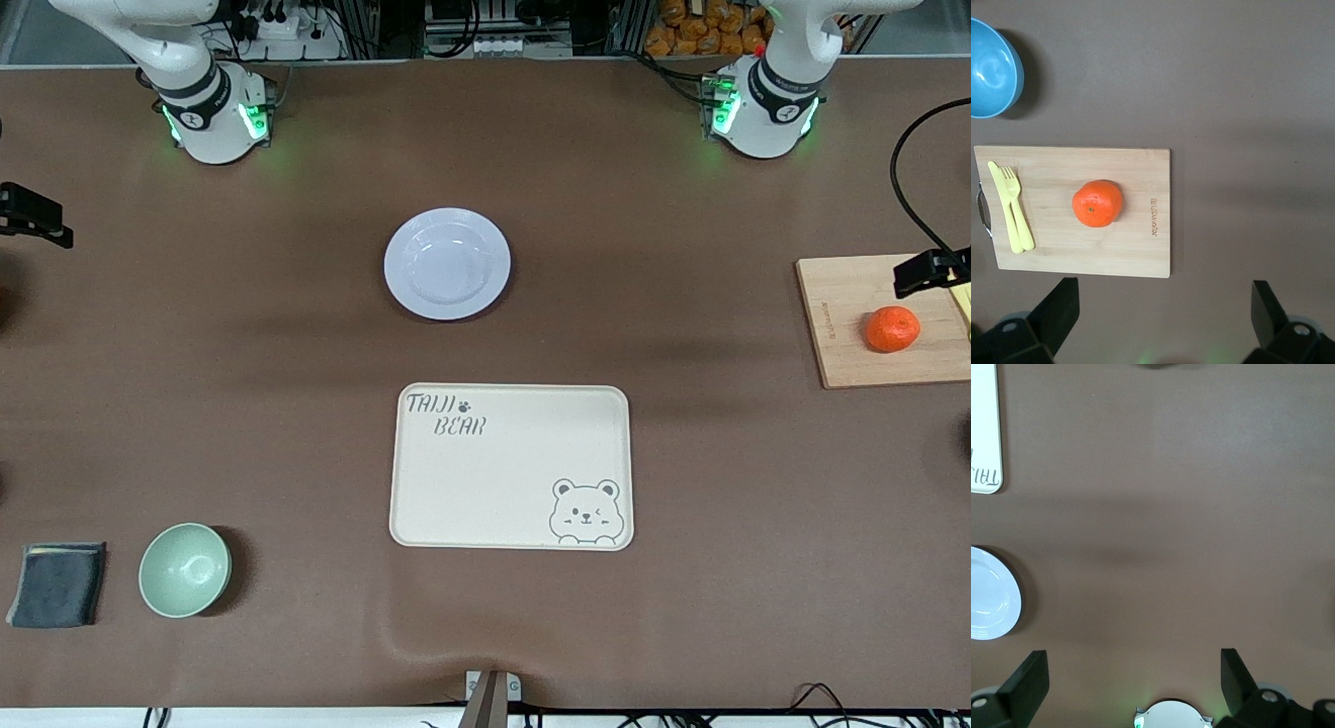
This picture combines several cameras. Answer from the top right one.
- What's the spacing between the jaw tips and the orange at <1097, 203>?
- The gap is 309 mm.
